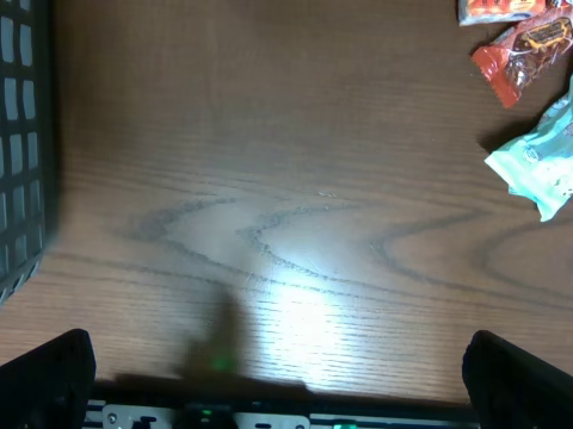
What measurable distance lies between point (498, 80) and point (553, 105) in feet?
0.176

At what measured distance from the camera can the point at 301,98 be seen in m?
0.322

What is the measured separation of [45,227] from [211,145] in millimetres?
159

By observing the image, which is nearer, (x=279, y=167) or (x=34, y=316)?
(x=279, y=167)

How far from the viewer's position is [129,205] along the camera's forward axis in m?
0.345

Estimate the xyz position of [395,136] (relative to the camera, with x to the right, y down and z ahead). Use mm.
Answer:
(92, -66, 329)

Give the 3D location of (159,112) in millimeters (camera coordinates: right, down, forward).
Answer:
(-108, -86, 325)

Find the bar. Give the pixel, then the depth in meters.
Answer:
(525, 54), 0.296 meters

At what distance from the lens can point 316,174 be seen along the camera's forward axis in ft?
1.108

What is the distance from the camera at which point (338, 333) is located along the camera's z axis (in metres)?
0.376

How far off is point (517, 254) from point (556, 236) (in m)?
0.037

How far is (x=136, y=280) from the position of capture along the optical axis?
0.364 metres

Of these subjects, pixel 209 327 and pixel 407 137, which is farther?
pixel 209 327

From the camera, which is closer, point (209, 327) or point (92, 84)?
point (92, 84)

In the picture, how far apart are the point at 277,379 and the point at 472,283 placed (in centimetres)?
21.0

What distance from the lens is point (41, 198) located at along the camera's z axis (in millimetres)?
310

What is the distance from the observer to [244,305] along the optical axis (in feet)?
1.212

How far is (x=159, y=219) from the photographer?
34.8cm
